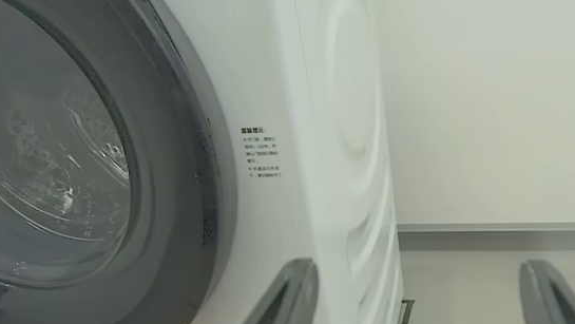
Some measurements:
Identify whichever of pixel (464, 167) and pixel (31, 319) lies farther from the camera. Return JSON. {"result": "pixel (464, 167)"}
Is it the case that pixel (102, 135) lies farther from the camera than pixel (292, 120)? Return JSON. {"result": true}
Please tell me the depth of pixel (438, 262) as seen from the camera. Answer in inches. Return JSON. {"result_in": 46.8}
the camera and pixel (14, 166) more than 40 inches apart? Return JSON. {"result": false}
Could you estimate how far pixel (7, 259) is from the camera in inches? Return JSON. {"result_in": 24.5}
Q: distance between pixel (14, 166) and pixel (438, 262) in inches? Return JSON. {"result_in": 34.7}
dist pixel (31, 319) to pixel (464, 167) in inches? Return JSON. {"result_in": 33.2}
